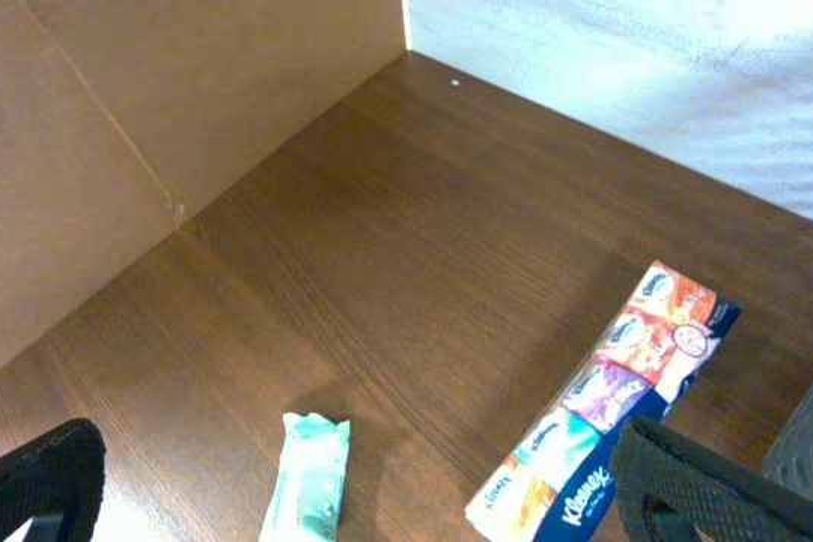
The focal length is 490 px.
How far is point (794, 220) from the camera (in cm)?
48.4
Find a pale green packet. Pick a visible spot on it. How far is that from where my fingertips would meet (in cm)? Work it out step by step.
Where the fingertips would meet: pixel (372, 445), depth ~ 9.5 cm
Pale green packet: pixel (301, 520), depth ~ 36.6 cm
Ahead = object depth - fingertip depth = 36.6 - 9.5 = 27.1 cm
Right of the fingertips ~ -5.6 cm
Down from the fingertips ~ 15.3 cm
Total distance = sqrt(ahead**2 + right**2 + down**2) = sqrt(27.1**2 + (-5.6)**2 + 15.3**2) = 31.6 cm
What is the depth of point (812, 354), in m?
0.414
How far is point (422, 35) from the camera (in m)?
0.702
